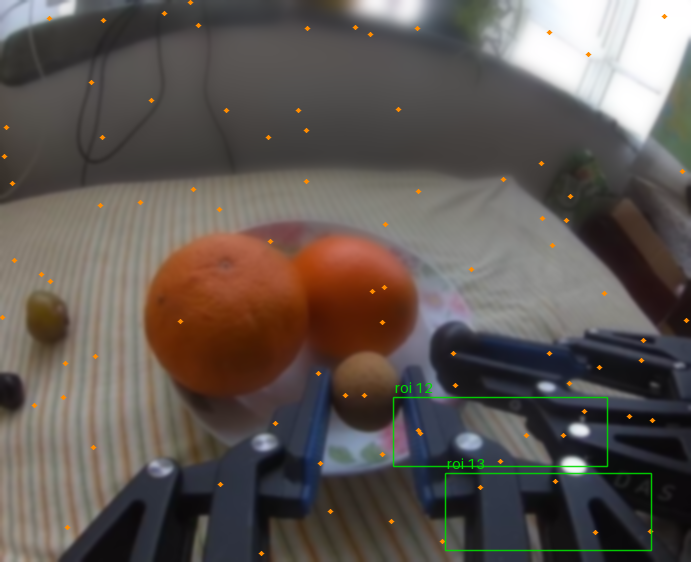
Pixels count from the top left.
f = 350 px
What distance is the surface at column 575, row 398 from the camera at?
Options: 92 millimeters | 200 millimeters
92 millimeters

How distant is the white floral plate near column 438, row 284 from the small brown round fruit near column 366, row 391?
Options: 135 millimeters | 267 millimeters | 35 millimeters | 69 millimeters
135 millimeters

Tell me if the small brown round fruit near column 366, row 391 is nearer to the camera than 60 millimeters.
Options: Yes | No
No

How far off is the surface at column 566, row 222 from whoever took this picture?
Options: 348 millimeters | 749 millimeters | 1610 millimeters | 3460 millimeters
749 millimeters

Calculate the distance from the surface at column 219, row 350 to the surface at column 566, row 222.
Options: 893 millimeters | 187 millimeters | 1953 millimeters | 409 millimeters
893 millimeters

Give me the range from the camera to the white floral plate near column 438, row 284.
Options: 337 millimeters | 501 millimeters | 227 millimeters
227 millimeters

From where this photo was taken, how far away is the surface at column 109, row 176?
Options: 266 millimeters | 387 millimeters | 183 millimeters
387 millimeters

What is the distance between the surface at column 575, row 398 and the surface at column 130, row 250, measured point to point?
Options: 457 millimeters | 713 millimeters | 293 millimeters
293 millimeters

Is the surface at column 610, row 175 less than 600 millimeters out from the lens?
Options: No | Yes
No

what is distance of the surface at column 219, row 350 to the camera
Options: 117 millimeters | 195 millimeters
117 millimeters

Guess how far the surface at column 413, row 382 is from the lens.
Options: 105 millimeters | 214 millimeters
105 millimeters

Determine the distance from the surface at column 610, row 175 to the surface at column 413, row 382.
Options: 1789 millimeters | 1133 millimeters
1133 millimeters

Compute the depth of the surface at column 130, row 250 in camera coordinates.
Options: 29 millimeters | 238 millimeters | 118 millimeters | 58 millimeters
238 millimeters

